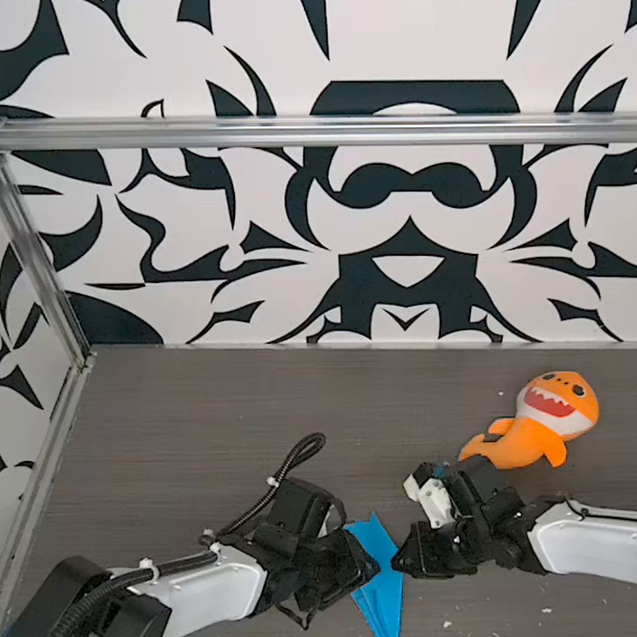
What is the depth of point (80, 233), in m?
1.101
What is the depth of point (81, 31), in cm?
86.9
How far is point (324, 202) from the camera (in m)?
1.071
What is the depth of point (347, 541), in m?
0.840
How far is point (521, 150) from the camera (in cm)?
100.8
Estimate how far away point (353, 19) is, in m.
0.869
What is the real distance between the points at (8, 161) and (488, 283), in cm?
76.8
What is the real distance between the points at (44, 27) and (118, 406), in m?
0.580
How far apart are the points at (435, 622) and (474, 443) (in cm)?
30.5
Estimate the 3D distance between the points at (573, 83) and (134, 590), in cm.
84.4
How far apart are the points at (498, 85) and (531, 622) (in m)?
0.718
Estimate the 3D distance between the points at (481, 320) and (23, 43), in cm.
80.7
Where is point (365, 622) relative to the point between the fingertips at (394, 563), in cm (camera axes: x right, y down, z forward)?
-3.9, 7.4, -2.6
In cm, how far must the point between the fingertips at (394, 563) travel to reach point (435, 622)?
9.5
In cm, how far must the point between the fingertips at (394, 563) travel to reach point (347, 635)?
11.3
